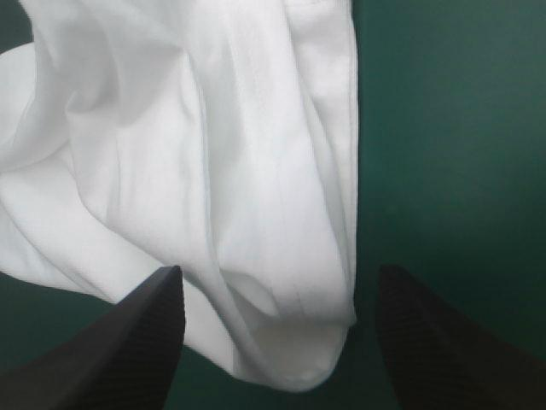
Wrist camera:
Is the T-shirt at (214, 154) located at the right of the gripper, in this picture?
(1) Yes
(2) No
2

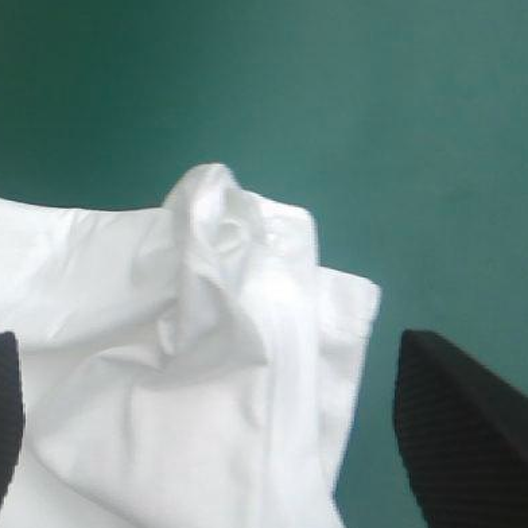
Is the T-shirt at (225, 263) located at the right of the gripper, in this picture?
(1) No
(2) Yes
2

